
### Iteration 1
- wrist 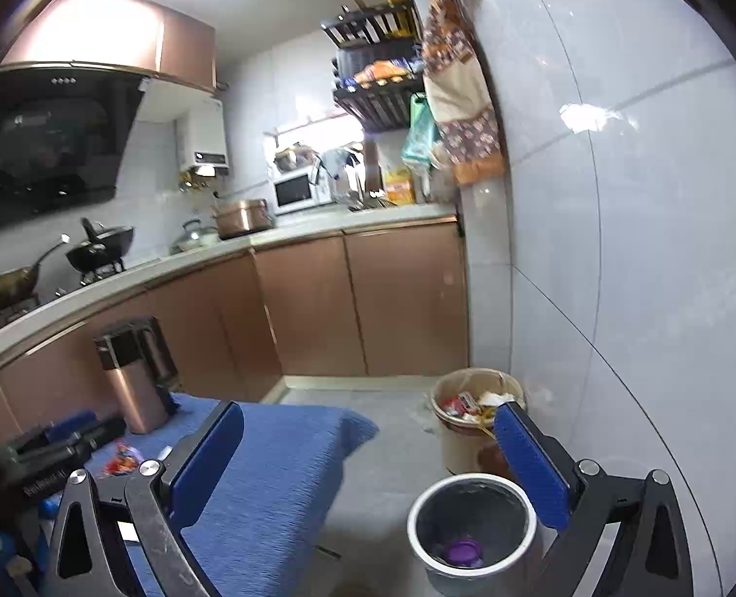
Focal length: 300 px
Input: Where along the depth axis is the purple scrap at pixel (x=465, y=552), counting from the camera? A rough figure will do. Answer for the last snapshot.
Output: 48cm.
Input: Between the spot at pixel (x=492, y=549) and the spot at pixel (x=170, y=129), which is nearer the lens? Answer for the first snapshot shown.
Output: The spot at pixel (x=492, y=549).

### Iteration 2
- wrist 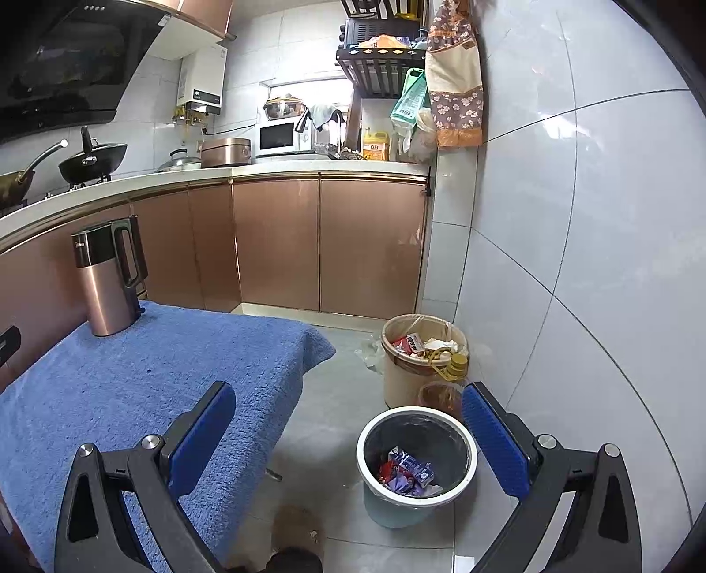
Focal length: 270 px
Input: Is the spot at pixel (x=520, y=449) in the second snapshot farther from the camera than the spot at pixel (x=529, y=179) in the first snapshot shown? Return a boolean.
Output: False
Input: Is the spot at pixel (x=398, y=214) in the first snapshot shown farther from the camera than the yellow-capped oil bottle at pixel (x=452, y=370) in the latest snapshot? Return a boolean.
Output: True
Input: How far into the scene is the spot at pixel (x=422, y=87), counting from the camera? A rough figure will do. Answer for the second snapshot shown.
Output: 66cm.
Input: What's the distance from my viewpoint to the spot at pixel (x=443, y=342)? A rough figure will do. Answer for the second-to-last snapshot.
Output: 120cm.
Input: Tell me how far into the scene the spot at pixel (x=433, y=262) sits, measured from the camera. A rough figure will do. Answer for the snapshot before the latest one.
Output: 111cm.
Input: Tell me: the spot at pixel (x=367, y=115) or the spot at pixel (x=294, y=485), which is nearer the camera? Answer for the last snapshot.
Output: The spot at pixel (x=294, y=485).
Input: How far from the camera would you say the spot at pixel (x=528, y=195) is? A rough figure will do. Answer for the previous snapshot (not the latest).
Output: 58cm.
